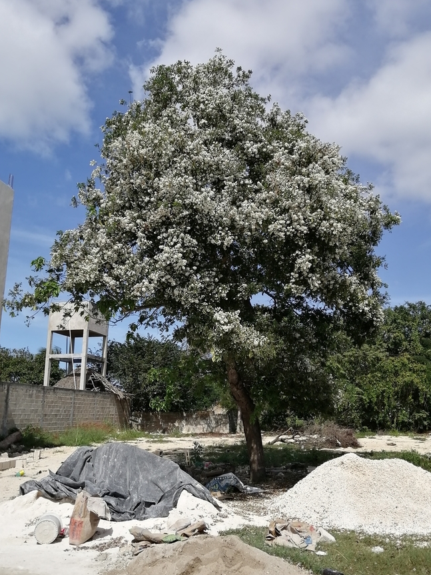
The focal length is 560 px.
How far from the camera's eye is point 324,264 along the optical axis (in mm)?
12346

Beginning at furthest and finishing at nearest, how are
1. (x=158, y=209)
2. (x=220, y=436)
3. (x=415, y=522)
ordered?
(x=220, y=436) → (x=158, y=209) → (x=415, y=522)

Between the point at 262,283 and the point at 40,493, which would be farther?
the point at 262,283

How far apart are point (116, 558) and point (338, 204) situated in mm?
7904

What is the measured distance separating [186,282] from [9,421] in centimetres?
1275

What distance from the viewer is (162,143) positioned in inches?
490

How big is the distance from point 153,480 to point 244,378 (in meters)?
4.57

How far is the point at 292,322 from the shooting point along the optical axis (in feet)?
43.4

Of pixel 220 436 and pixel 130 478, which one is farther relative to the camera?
pixel 220 436

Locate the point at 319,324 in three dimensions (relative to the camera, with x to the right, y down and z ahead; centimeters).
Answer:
(255, 90, 1378)

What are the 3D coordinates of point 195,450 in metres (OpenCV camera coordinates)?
(-0.72, 5.92, 20.59)

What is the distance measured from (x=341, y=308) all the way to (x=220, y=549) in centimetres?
793

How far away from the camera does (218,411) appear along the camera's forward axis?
34.3 meters

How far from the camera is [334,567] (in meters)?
6.92

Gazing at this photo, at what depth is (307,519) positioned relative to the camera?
10.0 m

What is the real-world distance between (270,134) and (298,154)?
3.99ft

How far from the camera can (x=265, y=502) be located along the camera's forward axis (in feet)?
37.7

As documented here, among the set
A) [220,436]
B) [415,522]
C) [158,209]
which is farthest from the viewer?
[220,436]

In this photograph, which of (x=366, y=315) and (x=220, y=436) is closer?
(x=366, y=315)

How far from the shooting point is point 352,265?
45.1 feet

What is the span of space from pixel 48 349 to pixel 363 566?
26.3 meters

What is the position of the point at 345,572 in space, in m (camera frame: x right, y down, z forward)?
(1.55, 3.38, 6.78)

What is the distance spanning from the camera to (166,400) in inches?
668
